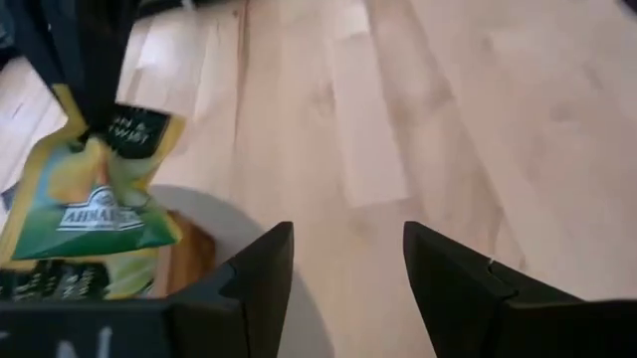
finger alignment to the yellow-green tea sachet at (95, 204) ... 97 mm to the left and 5 mm up
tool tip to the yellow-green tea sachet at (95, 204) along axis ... 15 mm
